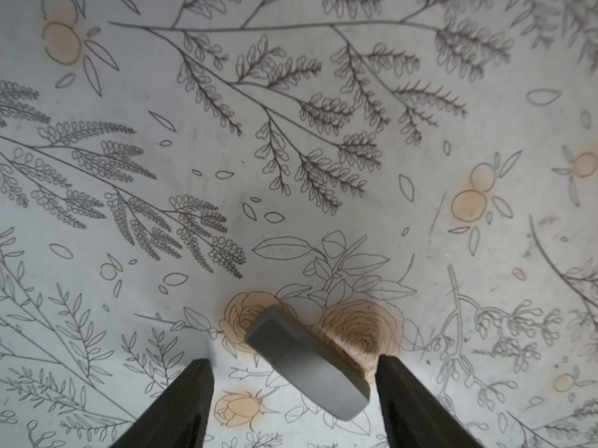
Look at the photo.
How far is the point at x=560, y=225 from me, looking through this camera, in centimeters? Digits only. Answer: 9.6
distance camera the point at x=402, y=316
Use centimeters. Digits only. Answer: 10.0
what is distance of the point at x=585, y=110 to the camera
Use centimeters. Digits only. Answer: 8.7
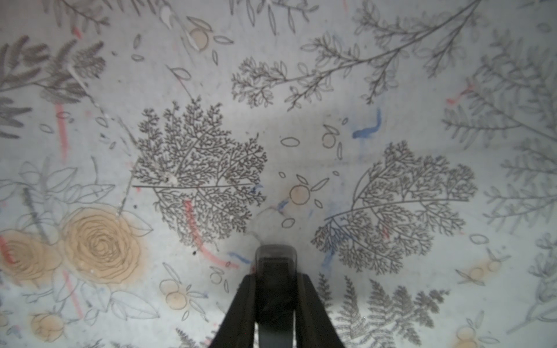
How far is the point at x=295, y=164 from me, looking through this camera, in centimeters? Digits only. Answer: 8.6
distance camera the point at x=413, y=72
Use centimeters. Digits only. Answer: 7.9
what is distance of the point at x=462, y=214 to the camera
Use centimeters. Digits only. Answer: 9.0
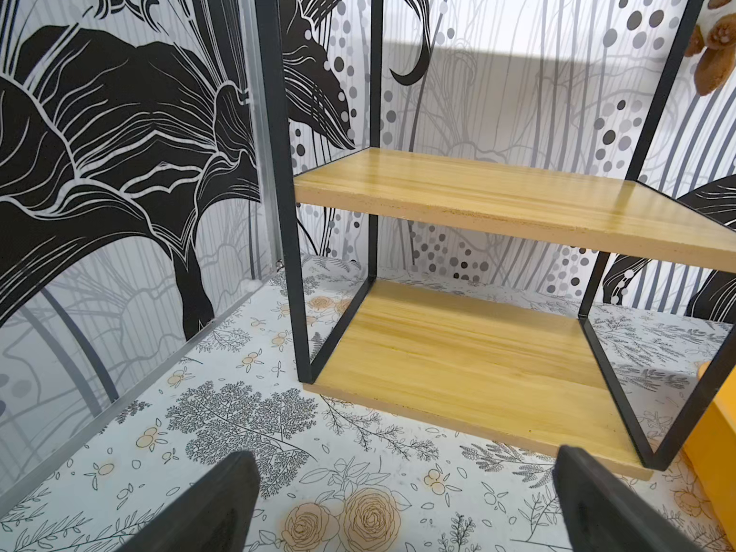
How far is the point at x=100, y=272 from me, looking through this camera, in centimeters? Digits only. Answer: 31.9
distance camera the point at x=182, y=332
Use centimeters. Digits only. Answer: 41.3
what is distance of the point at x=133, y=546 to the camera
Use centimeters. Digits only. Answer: 6.5
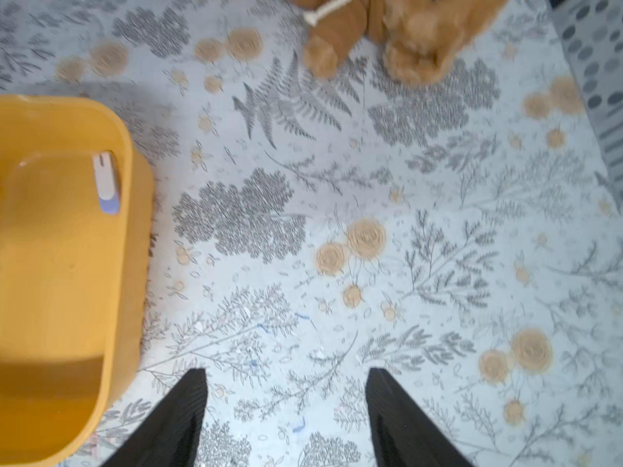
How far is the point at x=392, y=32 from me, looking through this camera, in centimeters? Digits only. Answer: 26.3
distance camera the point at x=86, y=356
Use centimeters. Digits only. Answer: 21.5
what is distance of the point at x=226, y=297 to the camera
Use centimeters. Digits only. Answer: 24.0
